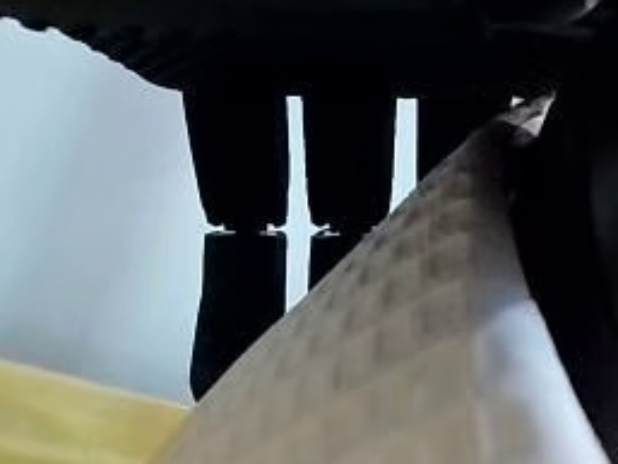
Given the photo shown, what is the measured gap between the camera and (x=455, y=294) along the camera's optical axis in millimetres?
62

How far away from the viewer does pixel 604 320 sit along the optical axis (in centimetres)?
5.9

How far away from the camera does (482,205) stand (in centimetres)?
6.9

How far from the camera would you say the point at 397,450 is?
58 millimetres

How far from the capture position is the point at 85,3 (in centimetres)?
6.9

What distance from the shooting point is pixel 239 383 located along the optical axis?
0.261 ft

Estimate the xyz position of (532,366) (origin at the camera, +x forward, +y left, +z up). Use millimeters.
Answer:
(55, -17, -11)

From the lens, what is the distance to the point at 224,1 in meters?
0.065

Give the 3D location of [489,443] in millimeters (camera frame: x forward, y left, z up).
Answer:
(53, -14, -16)

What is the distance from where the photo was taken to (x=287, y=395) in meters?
0.072

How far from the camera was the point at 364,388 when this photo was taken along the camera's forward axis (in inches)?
2.54

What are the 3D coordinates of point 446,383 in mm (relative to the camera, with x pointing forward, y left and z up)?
(58, -11, -12)
